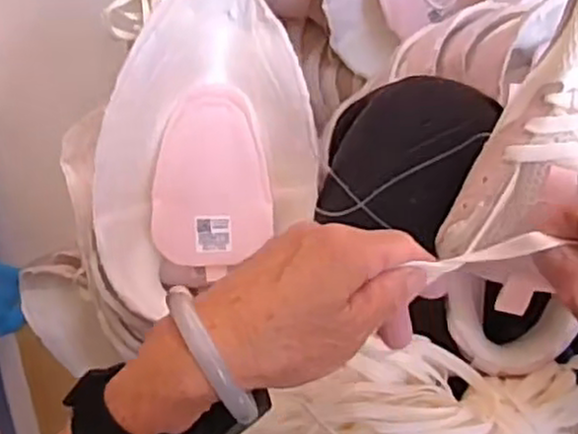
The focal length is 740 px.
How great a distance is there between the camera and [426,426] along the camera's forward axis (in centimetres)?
39.1

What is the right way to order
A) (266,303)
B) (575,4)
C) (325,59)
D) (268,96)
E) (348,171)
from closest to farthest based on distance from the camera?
(266,303), (575,4), (348,171), (268,96), (325,59)

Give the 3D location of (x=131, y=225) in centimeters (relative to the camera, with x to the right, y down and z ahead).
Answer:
(-10.9, 0.6, 51.2)

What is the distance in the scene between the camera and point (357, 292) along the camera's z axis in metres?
0.326

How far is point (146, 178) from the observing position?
517 millimetres

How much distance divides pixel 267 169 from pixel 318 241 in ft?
0.702

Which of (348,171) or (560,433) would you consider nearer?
(560,433)

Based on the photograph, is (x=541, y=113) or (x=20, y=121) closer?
(x=541, y=113)

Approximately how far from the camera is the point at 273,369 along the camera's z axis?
30.0cm

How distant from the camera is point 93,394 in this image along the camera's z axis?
31.7 centimetres

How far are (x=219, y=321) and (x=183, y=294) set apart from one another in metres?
0.021

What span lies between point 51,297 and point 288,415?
13.91 inches

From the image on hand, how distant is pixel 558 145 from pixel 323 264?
0.486ft

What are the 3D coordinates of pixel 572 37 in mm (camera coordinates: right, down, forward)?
(136, -86, 363)

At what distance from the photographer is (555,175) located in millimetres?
381

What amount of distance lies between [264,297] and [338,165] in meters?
0.178

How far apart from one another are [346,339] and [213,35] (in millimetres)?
282

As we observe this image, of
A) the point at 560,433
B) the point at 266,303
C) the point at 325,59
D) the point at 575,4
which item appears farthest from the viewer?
the point at 325,59

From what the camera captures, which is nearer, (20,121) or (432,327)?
(432,327)

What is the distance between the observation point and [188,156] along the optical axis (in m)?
0.525

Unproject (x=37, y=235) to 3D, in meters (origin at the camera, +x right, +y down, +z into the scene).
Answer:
(-0.296, 0.022, 0.868)

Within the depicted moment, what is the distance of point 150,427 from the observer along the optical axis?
0.988ft

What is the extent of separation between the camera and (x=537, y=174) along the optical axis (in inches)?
15.05
